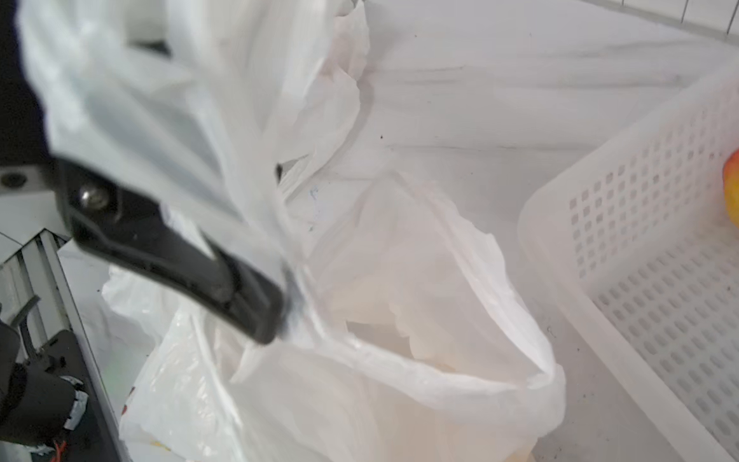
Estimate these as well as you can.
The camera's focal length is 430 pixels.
**Question:** Which has the larger distance to the camera, the surface at 603,172 or the surface at 247,256?
**Answer:** surface at 603,172

**Question:** is the surface at 4,239 further away than 30 centimetres from cam
**Answer:** Yes

**Question:** Work out how far the surface at 729,372 is from the camera's viewpoint. Give it in cm. Number only.
**Answer:** 26.2

